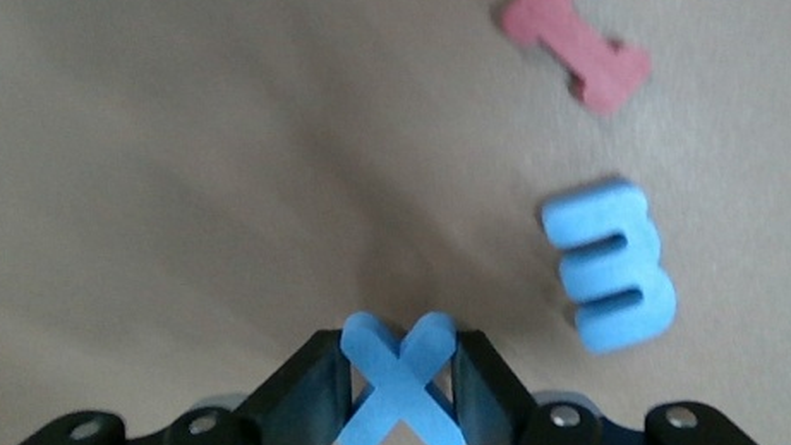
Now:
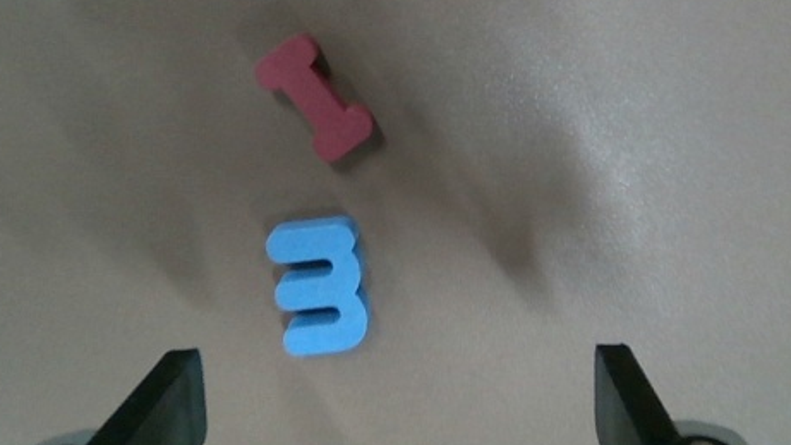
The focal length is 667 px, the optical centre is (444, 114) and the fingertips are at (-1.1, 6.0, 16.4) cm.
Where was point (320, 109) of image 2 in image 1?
[588, 54]
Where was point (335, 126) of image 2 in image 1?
[609, 70]
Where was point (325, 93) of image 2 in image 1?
[591, 34]
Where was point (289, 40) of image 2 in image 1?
out of view
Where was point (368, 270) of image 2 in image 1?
[662, 238]
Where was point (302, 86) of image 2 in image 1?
[564, 30]
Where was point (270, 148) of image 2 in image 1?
[525, 116]
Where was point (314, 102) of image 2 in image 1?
[581, 46]
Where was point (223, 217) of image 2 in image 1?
[474, 212]
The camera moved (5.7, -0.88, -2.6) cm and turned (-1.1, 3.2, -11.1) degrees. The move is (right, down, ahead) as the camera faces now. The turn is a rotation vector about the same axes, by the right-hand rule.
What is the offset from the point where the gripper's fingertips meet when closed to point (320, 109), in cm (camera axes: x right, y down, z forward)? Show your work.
Match in image 1: (588, 54)
Lens distortion: small
With the camera's turn undone = (588, 54) rotated by (1.1, -3.2, 11.1) degrees = (560, 67)
Disparity in x = 560 - 320 = 240 px
Pixels from centre = 560 - 444 = 116 px
Depth = (focal length · move right - pixels from centre · move ahead) / disparity = (667 · 5.7 - 116 · (-2.6)) / 240 = (3801.9 - (-301.6)) / 240 = 4103.5 / 240 = 17.1 cm
Right of the camera = (x - centre x) · depth / focal length = (320 - 444) · 17.1 / 667 = -3.2 cm
Down from the camera = (y - centre y) · depth / focal length = (109 - 114) · 17.1 / 667 = -0.1 cm
Offset = (right, down, depth) - fingertips = (-3.2, -0.1, 17.1) - (-1.1, 6.0, 16.4) = (-2.1, -6.1, 0.7) cm
Between the fingers? no
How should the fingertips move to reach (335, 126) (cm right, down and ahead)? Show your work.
Match in image 1: (609, 70)
Lens distortion: small
With the camera's turn undone = (609, 70) rotated by (1.1, -3.2, 11.1) degrees = (577, 86)
Disparity in x = 577 - 335 = 242 px
Pixels from centre = 577 - 444 = 133 px
Depth = (focal length · move right - pixels from centre · move ahead) / disparity = (667 · 5.7 - 133 · (-2.6)) / 242 = (3801.9 - (-345.8)) / 242 = 4147.7 / 242 = 17.1 cm
Right of the camera = (x - centre x) · depth / focal length = (335 - 444) · 17.1 / 667 = -2.8 cm
Down from the camera = (y - centre y) · depth / focal length = (126 - 114) · 17.1 / 667 = 0.3 cm
Offset = (right, down, depth) - fingertips = (-2.8, 0.3, 17.1) - (-1.1, 6.0, 16.4) = (-1.7, -5.7, 0.7) cm
Between the fingers? no
